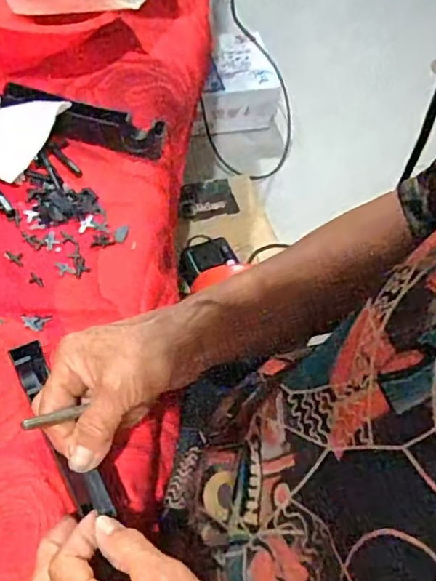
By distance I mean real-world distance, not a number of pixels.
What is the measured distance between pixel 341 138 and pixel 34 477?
1.235 metres

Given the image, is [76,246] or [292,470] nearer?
[292,470]

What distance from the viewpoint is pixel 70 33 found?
0.543 meters

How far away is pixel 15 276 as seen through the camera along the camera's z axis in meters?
0.433

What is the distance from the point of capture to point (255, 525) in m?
0.315

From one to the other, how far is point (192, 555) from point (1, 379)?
183 millimetres

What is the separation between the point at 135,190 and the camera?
51.8 centimetres

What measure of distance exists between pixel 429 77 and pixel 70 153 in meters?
1.447

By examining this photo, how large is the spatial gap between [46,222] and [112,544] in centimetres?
29.0

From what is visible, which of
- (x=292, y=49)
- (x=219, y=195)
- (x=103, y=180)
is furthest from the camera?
(x=292, y=49)

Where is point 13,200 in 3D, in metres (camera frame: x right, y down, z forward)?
(-0.185, -0.081, 0.476)

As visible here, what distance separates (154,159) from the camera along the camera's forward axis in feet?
1.797

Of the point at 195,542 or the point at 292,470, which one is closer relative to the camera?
the point at 292,470

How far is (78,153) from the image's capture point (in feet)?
1.715

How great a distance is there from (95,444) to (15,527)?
96mm

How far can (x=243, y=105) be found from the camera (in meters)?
1.316

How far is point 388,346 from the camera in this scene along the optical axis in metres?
0.268

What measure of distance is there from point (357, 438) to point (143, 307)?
0.735ft

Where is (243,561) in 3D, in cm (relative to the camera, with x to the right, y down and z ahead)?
(1.2, 15.5, 31.3)

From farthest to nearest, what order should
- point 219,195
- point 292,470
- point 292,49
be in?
point 292,49, point 219,195, point 292,470

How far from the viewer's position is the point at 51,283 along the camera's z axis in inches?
17.22

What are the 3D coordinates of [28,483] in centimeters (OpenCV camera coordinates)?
(-12.7, 13.0, 34.5)
